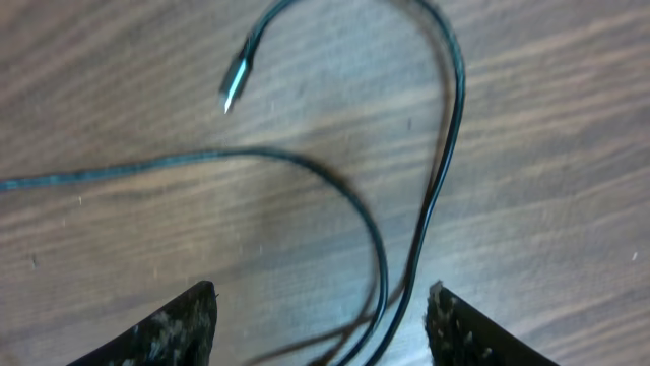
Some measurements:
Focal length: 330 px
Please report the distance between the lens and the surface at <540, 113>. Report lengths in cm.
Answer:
18.8 cm
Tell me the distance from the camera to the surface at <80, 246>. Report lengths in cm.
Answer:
21.1 cm
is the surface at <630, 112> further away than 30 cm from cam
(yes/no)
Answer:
No
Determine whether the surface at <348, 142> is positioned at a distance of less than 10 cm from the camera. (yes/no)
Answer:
No
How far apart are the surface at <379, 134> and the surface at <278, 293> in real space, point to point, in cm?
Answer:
11.9 cm
